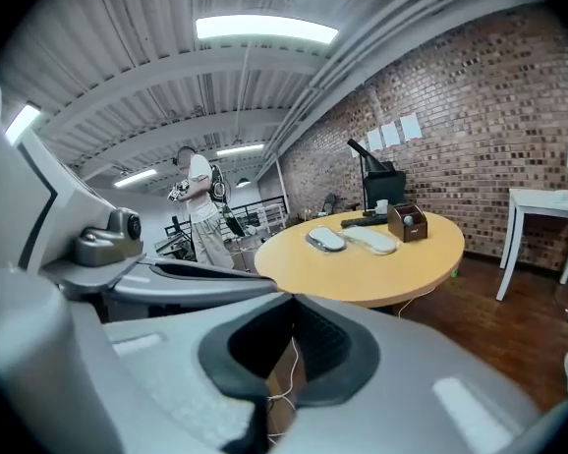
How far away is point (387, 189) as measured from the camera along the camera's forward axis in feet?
4.67

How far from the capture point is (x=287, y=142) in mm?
4034

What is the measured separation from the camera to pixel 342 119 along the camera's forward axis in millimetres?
2023

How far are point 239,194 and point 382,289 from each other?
16.659ft

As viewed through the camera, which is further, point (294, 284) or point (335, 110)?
point (335, 110)

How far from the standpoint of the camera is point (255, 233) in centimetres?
468.0

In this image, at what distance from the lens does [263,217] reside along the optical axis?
442.3cm

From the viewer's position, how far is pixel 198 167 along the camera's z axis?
1.34m

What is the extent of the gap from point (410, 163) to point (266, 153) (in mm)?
4424

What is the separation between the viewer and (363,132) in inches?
69.82

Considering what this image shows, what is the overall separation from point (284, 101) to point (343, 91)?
139.6cm

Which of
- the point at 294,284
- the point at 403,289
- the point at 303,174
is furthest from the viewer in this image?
the point at 303,174

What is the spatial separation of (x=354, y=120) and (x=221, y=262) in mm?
2703

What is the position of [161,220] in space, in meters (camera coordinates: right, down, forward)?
(-4.690, -0.202, 4.842)

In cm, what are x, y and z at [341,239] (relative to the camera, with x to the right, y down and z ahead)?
(23.5, 5.2, 57.8)

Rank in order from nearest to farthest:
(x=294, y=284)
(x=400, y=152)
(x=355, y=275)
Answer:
(x=355, y=275) → (x=294, y=284) → (x=400, y=152)

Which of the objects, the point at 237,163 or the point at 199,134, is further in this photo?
the point at 237,163

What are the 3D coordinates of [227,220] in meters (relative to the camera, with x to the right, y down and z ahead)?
(-0.646, -0.070, 1.648)

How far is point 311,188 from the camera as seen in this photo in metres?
3.66

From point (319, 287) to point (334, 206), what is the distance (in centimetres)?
286.9

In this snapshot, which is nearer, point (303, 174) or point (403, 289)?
point (403, 289)

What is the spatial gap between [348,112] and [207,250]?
277.2 centimetres

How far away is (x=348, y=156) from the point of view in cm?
221.5
